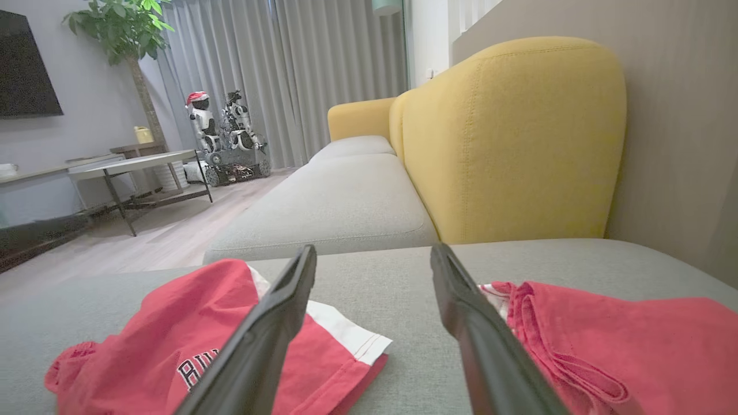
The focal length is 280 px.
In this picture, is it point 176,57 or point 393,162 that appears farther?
point 176,57

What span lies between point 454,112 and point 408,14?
3125mm

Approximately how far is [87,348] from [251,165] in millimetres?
3356

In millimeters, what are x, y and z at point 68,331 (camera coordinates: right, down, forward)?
(-373, 125, 335)

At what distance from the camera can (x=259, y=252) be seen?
630 millimetres

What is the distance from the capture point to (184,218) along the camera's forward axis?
2102 millimetres

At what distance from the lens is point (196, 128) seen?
3297 millimetres

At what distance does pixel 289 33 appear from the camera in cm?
322.5

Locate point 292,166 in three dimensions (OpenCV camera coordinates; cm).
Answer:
(-103.3, -85.5, 379.5)

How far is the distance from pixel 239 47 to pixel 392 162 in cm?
309.7

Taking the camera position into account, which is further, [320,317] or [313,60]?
[313,60]

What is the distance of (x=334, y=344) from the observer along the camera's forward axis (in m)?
0.24

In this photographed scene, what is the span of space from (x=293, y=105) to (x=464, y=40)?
265.6cm

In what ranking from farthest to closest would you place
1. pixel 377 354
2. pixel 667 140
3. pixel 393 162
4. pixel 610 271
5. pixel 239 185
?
pixel 239 185, pixel 393 162, pixel 667 140, pixel 610 271, pixel 377 354

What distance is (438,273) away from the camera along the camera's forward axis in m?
0.10

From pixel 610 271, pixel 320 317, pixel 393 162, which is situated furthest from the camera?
pixel 393 162

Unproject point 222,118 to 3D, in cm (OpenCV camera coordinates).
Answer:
(-175.2, -134.6, 337.2)

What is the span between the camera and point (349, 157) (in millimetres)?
1519

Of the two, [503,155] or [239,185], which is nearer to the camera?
[503,155]

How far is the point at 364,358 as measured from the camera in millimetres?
228

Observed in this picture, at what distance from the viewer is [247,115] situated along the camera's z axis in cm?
325.7

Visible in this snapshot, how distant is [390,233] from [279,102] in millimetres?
3480

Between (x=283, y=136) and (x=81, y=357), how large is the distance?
3770 mm
